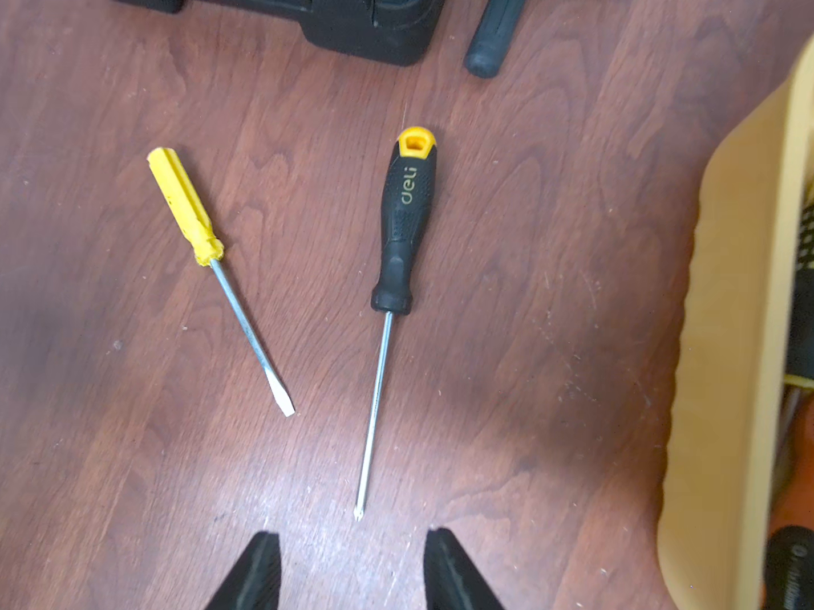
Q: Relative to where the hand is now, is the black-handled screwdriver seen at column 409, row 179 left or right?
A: Right.
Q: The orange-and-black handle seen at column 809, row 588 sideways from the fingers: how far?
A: About 16.4cm right, I think.
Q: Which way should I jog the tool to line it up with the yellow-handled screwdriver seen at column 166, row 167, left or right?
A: Going by the photo, left.
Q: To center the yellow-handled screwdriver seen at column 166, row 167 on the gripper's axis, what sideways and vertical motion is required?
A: In the tool frame, pointing the fingers straight at the yellow-handled screwdriver seen at column 166, row 167 calls for a shift of 11.1cm left and 7.0cm up.
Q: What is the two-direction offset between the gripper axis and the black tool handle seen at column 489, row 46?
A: In the end effector's frame, pointing the fingers straight at the black tool handle seen at column 489, row 46 calls for a shift of 6.8cm right and 12.5cm up.
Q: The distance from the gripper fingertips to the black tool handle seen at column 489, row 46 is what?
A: About 22.8cm from the black tool handle seen at column 489, row 46.
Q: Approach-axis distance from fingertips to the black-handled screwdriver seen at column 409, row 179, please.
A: 14.1cm forward.
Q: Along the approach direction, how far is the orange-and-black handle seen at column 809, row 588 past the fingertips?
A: Looks like 2.6cm.
